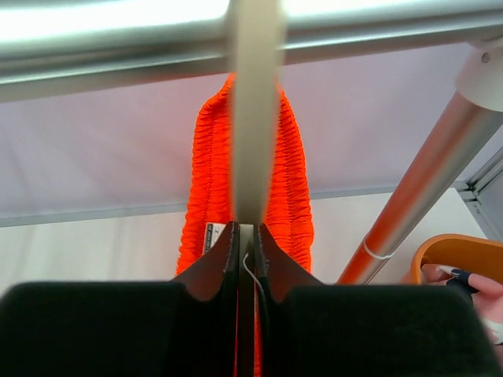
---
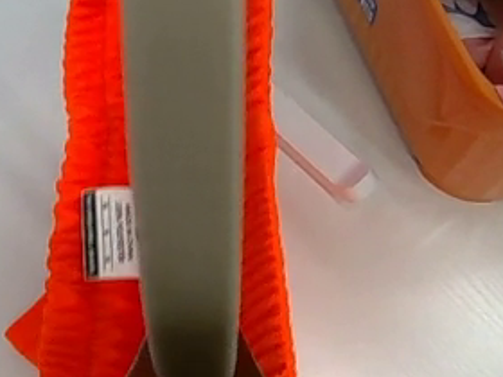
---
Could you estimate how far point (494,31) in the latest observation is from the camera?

18 in

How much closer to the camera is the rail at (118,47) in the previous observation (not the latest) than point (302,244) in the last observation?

18 in

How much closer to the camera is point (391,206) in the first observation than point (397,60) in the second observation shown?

14 in

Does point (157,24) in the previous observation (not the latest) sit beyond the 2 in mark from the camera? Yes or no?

yes

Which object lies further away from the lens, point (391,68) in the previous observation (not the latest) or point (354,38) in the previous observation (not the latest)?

point (391,68) in the previous observation (not the latest)

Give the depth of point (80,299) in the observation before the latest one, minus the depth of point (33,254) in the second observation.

-19 in

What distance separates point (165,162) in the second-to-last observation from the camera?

22 in

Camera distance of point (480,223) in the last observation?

22 in

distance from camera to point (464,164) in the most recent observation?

20 in

